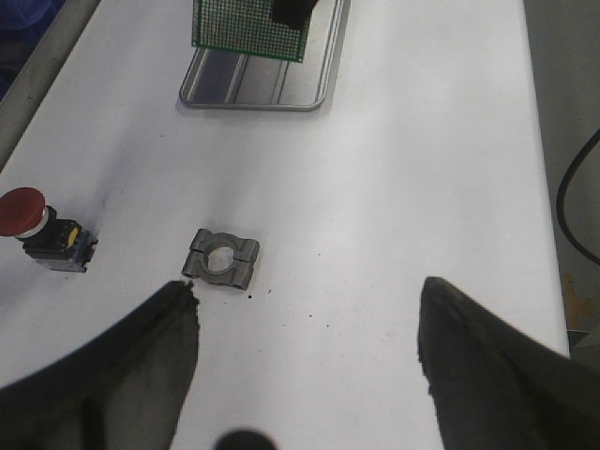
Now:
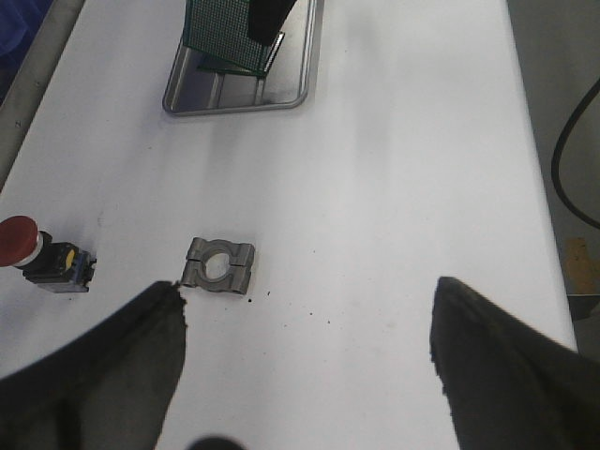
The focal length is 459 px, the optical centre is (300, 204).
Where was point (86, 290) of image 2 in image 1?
[84, 270]
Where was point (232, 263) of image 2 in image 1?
[235, 258]
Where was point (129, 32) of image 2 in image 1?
[152, 20]
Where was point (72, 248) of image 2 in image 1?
[76, 227]
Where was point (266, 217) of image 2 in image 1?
[274, 215]
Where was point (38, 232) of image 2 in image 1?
[45, 207]
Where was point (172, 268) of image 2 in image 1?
[174, 257]
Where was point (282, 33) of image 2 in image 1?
[306, 36]
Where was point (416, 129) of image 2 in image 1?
[430, 145]
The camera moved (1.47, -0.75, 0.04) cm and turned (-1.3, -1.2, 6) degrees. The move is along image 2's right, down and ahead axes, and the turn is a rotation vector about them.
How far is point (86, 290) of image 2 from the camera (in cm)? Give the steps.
In image 1: (84, 270)
Lens distortion: small
With the camera's turn undone = (84, 270) rotated by (1.3, 1.2, -6) degrees = (104, 280)
Shift in x = 104 - 86 = 18 px
Pixels from centre = 104 - 300 = -196 px
Depth = (focal length · move right - pixels from centre · move ahead) / shift = (459 · 1.47 - (-196) · 0.04) / 18 = (674.73 - (-7.84)) / 18 = 682.57 / 18 = 37.9 cm
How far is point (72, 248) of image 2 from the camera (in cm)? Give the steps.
In image 1: (76, 227)
Lens distortion: small
With the camera's turn undone = (76, 227) rotated by (1.3, 1.2, -6) degrees = (91, 239)
Shift in x = 91 - 72 = 19 px
Pixels from centre = 91 - 300 = -209 px
Depth = (focal length · move right - pixels from centre · move ahead) / shift = (459 · 1.47 - (-209) · 0.04) / 19 = (674.73 - (-8.36)) / 19 = 683.09 / 19 = 36.0 cm
